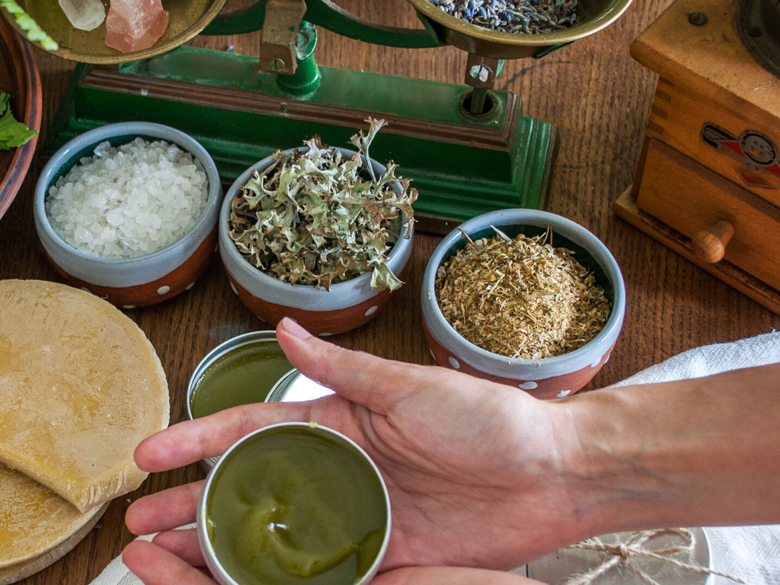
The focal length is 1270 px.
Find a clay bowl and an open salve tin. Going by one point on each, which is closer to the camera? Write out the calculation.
Clay bowl: at (526, 369), depth ≈ 53.1 cm
Open salve tin: at (294, 519), depth ≈ 45.1 cm
Depths: 45.1 < 53.1
Answer: open salve tin
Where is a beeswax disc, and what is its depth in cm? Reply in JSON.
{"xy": [21, 383], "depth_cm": 55.5}
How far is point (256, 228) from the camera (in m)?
0.56
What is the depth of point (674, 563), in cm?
50.2
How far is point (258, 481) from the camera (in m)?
0.46
